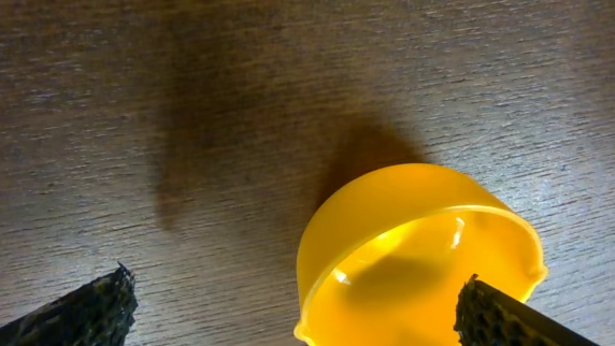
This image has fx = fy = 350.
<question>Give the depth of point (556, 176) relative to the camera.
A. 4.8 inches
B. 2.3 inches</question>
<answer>A. 4.8 inches</answer>
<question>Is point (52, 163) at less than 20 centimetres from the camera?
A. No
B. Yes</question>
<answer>B. Yes</answer>
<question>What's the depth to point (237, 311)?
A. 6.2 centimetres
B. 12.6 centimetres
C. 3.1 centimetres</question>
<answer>B. 12.6 centimetres</answer>
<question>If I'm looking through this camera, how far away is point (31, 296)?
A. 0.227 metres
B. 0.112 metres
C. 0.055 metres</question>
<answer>B. 0.112 metres</answer>
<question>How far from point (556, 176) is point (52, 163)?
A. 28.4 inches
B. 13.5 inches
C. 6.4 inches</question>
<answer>C. 6.4 inches</answer>
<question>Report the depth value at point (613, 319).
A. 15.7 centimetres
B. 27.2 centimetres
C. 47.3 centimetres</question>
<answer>A. 15.7 centimetres</answer>
